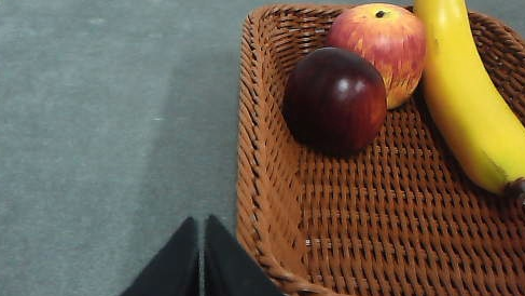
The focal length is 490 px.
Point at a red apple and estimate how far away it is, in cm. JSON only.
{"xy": [378, 44], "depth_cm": 32.5}
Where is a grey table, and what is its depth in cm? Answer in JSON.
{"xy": [43, 165], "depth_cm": 32.1}
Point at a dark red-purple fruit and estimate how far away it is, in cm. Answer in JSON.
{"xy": [335, 99], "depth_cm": 29.0}
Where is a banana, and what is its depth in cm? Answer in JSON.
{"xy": [465, 85], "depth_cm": 31.6}
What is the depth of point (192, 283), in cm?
9.8
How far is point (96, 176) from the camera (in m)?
0.312
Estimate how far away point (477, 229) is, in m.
0.265
